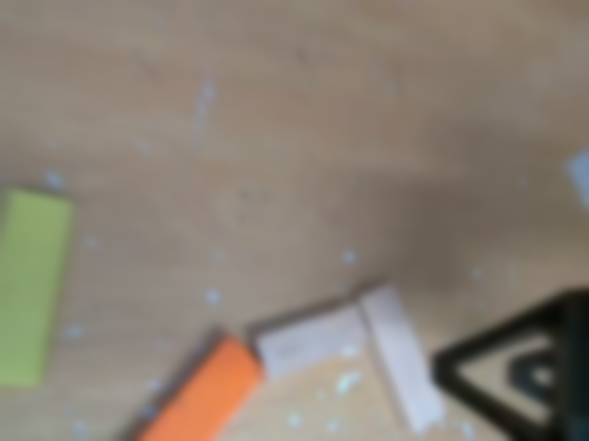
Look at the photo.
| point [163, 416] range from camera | 8.7 in |
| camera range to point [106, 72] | 11.2 in |
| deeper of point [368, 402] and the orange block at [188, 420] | point [368, 402] |
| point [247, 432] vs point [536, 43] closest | point [247, 432] |
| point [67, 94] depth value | 10.5 in |
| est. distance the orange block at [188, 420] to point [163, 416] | 0.5 in |
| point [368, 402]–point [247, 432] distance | 3.5 in |
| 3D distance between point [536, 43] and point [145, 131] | 17.8 in |
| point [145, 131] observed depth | 11.1 in |
